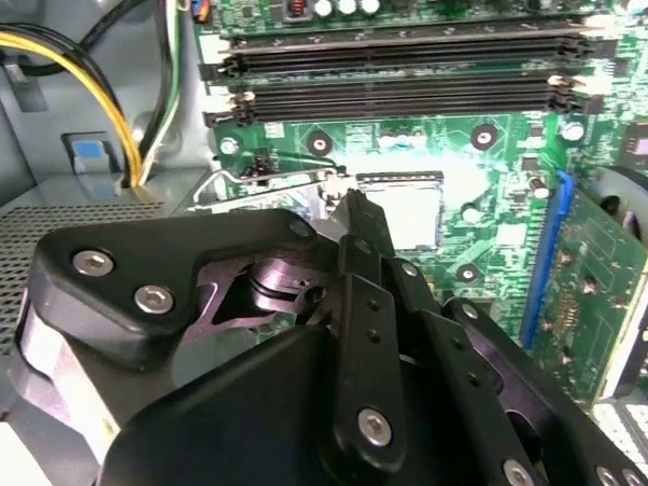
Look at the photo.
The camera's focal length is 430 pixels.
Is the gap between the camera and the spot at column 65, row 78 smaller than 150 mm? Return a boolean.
false

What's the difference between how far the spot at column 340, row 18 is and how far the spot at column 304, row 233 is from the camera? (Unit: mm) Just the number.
51

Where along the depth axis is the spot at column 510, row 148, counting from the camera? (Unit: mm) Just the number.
194

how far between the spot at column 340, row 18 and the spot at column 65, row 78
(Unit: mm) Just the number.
136

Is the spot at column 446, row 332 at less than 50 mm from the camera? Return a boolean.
false

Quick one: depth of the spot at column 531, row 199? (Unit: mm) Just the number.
206

